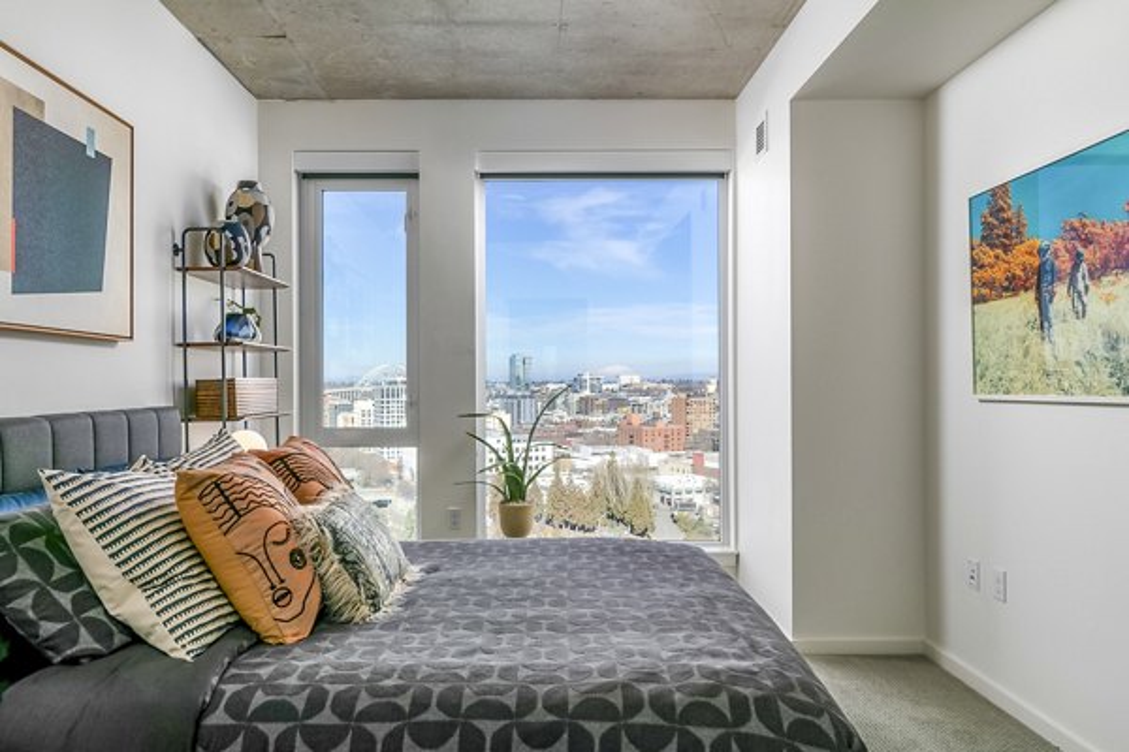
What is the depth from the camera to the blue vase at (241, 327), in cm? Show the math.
Opposite edges: (215, 333), (261, 333)
Actual span across the line of sight ≈ 19.6 cm
Span in the image = 261 − 215 = 46 px
Focal length ≈ 750 px
Depth = focal length × actual span ÷ span in the image = 750 × 19.6 ÷ 46 = 319.6 cm
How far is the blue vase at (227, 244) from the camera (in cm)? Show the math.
Opposite edges: (202, 245), (251, 245)
Actual span across the line of sight ≈ 20.2 cm
Span in the image = 251 − 202 = 49 px
Depth = focal length × actual span ÷ span in the image = 750 × 20.2 ÷ 49 = 309.2 cm
